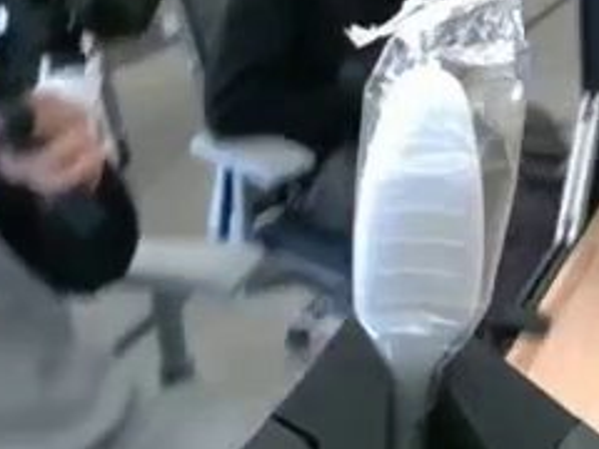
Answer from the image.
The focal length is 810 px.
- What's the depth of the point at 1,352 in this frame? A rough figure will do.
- 87 centimetres.
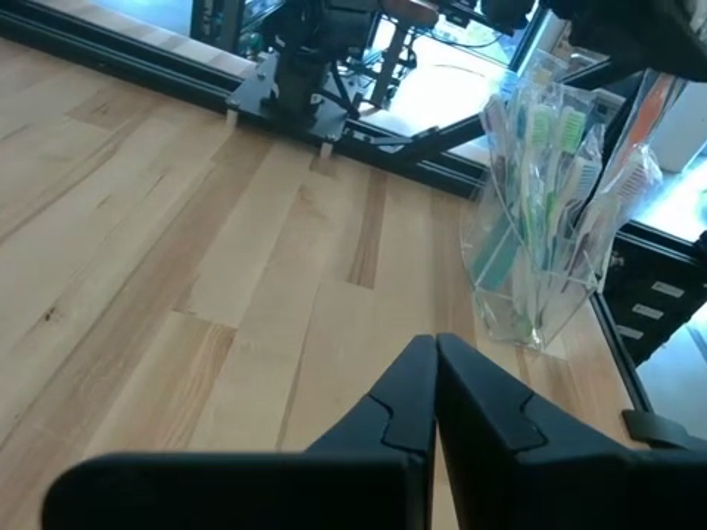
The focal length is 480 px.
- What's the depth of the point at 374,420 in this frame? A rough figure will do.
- 7 centimetres.
